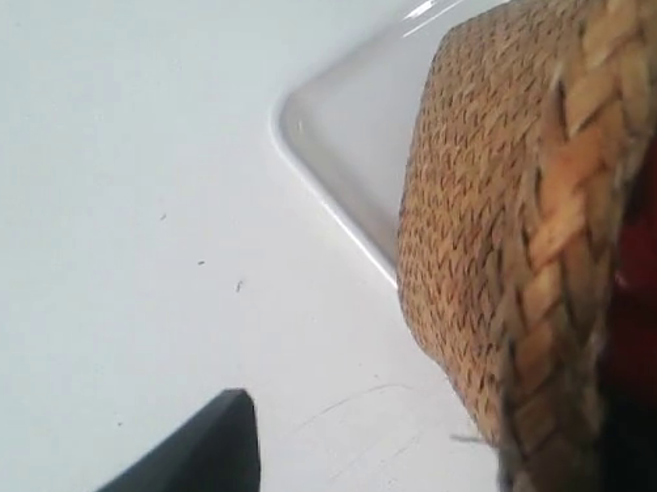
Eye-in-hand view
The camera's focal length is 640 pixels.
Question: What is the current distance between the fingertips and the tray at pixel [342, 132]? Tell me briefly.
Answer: From the fingertips, the distance to the tray at pixel [342, 132] comes to 272 millimeters.

